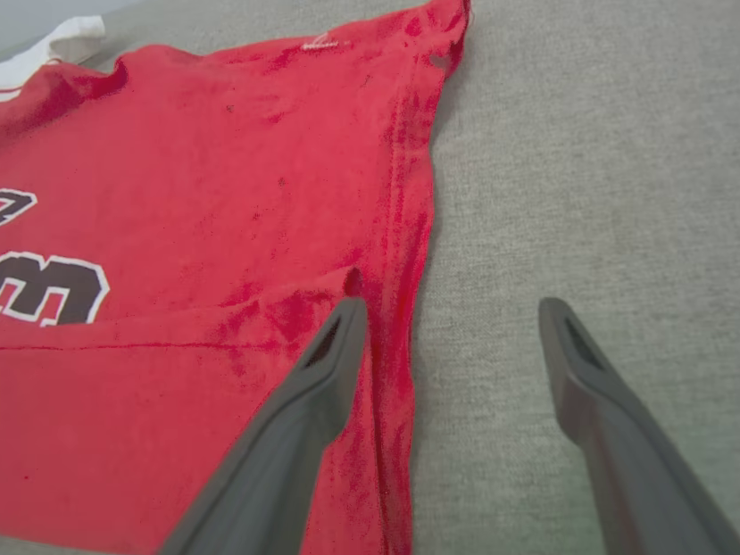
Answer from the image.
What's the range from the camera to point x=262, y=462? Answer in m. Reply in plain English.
Point x=262, y=462 sits about 0.069 m away.
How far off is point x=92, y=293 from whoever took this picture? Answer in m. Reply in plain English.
0.201 m from the camera.
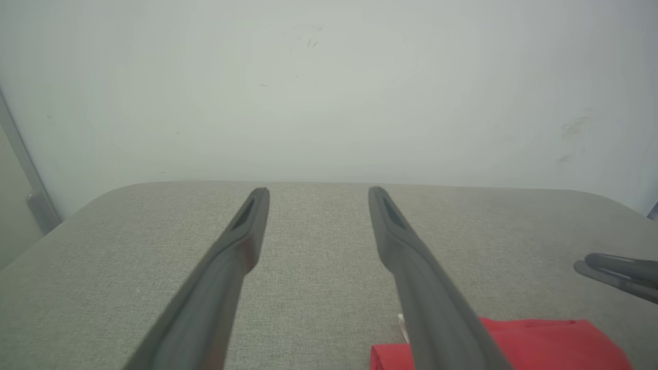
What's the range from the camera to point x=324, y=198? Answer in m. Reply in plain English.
Point x=324, y=198 sits about 0.445 m away.
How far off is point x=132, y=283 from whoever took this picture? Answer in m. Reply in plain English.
0.268 m from the camera.
